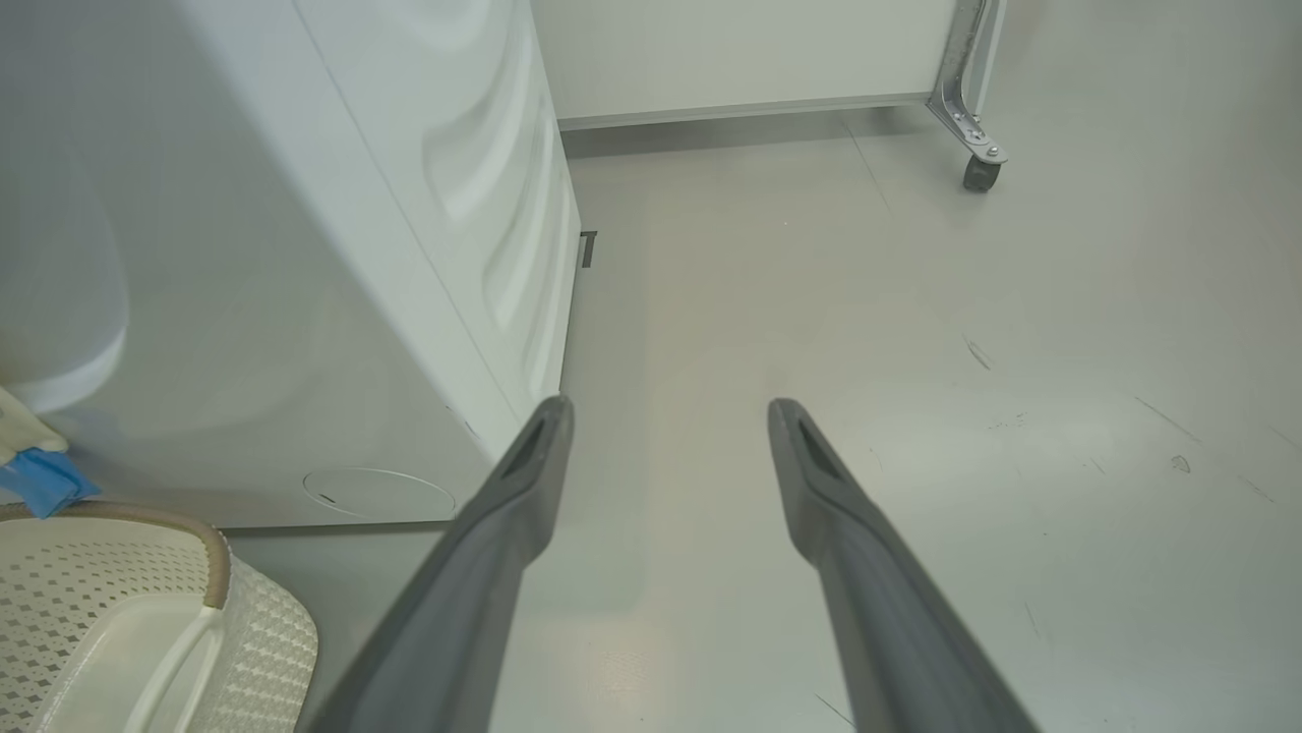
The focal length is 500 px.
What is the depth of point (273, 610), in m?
0.351
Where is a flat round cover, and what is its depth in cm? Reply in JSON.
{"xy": [379, 493], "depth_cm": 39.1}
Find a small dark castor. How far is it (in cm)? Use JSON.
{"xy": [981, 175], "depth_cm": 73.9}
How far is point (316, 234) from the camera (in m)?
0.199
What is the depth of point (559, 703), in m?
0.368
